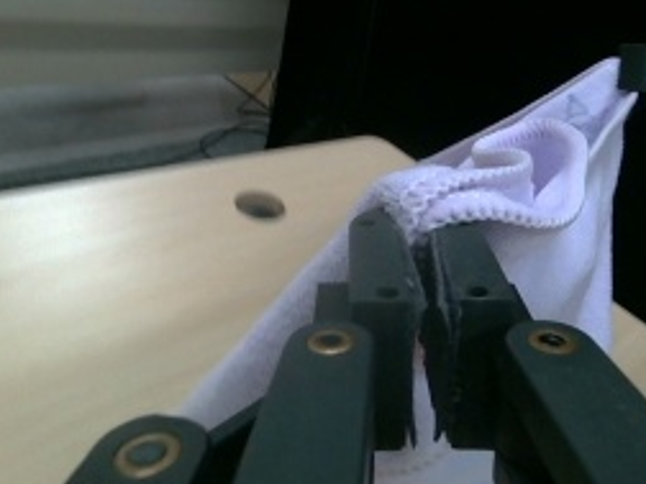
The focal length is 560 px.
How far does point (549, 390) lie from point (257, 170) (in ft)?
1.784

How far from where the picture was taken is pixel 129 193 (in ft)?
1.649

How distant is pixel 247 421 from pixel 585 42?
4.028 ft

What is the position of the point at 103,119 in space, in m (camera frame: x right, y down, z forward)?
(-0.732, -0.415, 1.894)

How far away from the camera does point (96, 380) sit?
347 millimetres

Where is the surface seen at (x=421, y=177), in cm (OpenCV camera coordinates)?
(2.1, -1.4, 11.8)

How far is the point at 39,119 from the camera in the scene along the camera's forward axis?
5.843 feet

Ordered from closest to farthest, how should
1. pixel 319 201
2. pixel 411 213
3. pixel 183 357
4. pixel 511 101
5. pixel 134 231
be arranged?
pixel 411 213 < pixel 183 357 < pixel 134 231 < pixel 319 201 < pixel 511 101

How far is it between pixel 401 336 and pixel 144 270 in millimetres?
383

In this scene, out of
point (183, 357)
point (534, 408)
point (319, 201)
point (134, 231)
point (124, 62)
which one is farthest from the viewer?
point (124, 62)

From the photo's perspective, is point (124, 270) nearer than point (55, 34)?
Yes

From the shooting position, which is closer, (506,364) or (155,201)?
(506,364)

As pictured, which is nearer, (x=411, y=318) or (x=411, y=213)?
(x=411, y=318)

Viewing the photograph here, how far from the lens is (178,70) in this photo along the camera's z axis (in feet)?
5.834

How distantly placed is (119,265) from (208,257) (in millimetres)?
68

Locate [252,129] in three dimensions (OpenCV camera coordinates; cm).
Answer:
(-26.6, -43.3, 213.7)

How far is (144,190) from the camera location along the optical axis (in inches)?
20.19

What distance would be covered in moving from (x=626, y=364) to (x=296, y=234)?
0.316 meters

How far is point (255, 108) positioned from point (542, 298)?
2226 millimetres

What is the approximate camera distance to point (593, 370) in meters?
0.063

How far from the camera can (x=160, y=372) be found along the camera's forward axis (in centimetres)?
36.2

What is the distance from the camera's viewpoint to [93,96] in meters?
1.992

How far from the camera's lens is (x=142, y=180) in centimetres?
52.3
